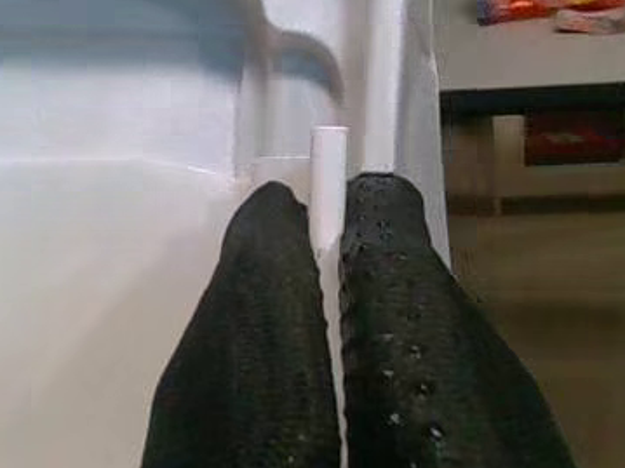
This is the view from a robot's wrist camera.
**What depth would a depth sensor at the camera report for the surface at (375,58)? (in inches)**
about 4.0 inches

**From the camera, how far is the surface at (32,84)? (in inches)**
about 5.0 inches

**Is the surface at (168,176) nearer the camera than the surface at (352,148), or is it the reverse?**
the surface at (352,148)

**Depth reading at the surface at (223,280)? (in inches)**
about 2.9 inches

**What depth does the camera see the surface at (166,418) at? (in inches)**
about 2.5 inches

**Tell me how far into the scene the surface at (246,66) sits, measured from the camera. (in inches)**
about 4.8 inches

